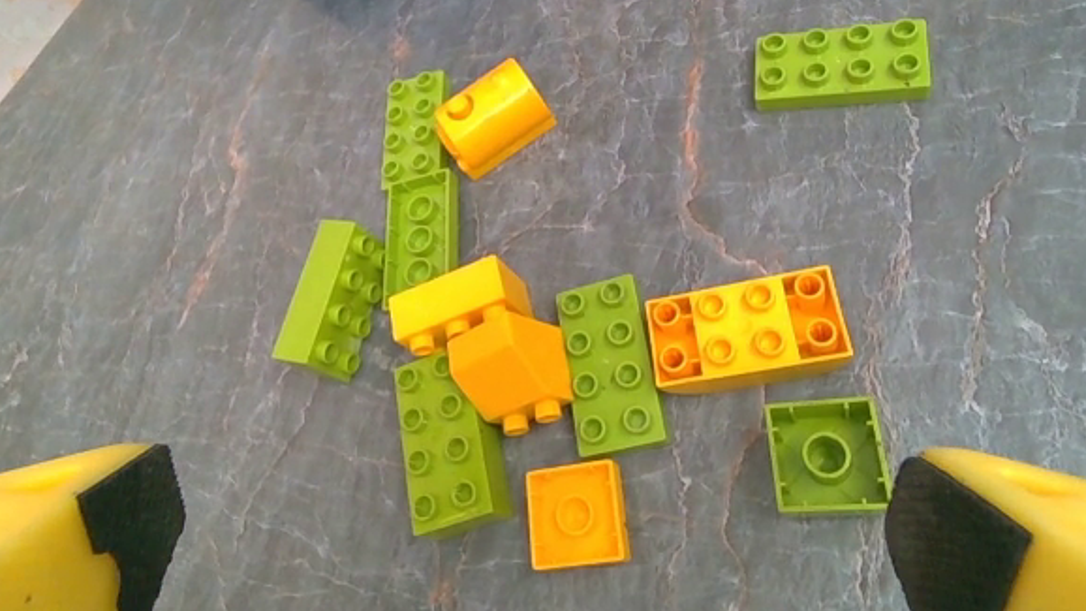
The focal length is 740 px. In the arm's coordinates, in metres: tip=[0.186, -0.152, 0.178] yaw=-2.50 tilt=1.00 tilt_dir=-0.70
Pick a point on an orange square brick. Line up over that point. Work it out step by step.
Orange square brick: at (575, 514)
Going straight down, the gripper lands at: (731, 562)
Error right in the image ≈ -0.047 m
Error up in the image ≈ 0.015 m
Image right, in the arm's axes = (cos(yaw), sin(yaw)) = (cos(-2.50), sin(-2.50)) = (-0.801, -0.598)
Image up, in the arm's axes = (-sin(yaw), cos(yaw)) = (0.598, -0.801)
Move = error right · image right + error up · image up = -0.047 · (-0.801, -0.598) + 0.015 · (0.598, -0.801) = (0.047, 0.016) m
Goal = tip + move = (0.186, -0.152) + (0.047, 0.016) = (0.233, -0.136) m
Length of the move = √(0.047² + 0.016²) = 0.050 m
Lined up to begin with (within 0.02 m)? 0.050 ≥ 0.02, so no
